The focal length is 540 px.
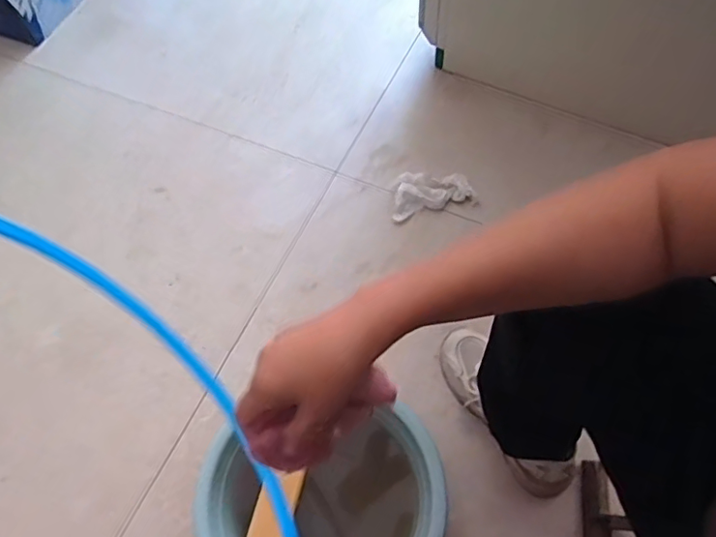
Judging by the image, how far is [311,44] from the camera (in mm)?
1144

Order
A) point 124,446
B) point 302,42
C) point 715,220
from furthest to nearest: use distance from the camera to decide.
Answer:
1. point 302,42
2. point 124,446
3. point 715,220

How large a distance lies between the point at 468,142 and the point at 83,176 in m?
0.761

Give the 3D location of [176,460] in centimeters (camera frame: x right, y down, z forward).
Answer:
(-28.1, 29.8, 83.8)

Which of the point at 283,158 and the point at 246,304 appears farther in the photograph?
the point at 283,158

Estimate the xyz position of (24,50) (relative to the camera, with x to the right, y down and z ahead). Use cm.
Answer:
(-74.2, -48.4, 123.5)

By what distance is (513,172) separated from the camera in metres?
1.154

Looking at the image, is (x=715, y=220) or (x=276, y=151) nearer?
(x=715, y=220)

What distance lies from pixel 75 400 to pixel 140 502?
0.192 metres

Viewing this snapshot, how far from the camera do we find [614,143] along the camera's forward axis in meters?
1.064

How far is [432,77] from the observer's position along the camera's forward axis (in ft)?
3.713

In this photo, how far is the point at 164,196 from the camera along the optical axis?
3.447 feet

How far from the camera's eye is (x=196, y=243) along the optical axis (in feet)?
3.301

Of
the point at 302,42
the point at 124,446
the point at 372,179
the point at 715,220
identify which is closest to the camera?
the point at 715,220

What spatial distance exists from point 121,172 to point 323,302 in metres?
0.465

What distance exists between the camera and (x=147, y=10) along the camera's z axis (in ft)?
4.108

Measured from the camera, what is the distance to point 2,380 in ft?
2.855

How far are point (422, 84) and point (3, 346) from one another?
912 mm

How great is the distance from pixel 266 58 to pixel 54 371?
74.4cm

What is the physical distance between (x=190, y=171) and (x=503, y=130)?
638mm

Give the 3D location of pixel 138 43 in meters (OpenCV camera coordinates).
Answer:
(-0.488, -0.501, 1.233)

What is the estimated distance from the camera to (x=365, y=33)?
112.6 cm

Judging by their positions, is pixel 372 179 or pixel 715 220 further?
pixel 372 179
